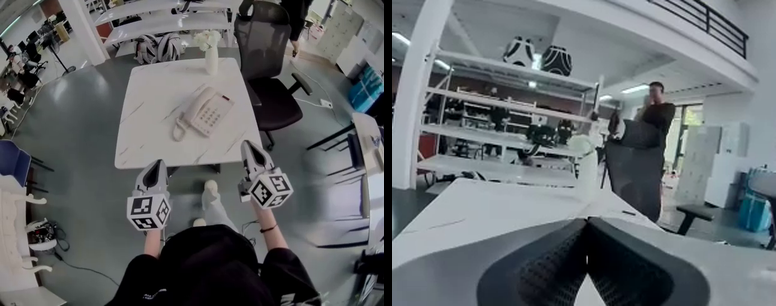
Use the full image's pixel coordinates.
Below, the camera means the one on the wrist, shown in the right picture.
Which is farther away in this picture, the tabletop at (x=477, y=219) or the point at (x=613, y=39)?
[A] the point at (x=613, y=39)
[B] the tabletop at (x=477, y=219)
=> [A] the point at (x=613, y=39)
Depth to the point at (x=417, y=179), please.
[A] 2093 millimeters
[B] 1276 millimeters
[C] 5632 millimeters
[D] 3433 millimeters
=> [A] 2093 millimeters
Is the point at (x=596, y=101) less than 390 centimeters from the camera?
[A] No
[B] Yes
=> [B] Yes
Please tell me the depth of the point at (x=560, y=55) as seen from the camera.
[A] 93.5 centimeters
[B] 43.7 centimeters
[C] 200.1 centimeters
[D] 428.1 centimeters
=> [C] 200.1 centimeters
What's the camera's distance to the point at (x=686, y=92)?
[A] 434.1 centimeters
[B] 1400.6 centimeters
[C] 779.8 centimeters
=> [A] 434.1 centimeters
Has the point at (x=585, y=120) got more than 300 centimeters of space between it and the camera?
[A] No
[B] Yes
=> [A] No
